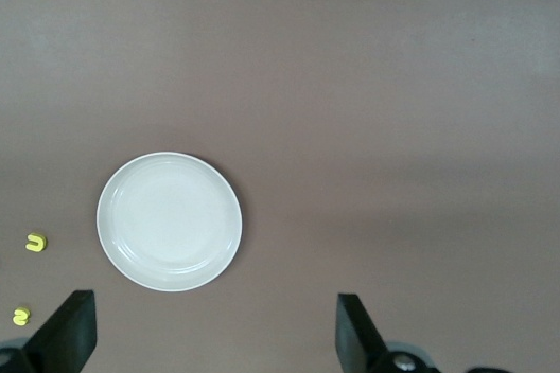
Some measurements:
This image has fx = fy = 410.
finger-to-plate located at [170, 212] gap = 0.424 m
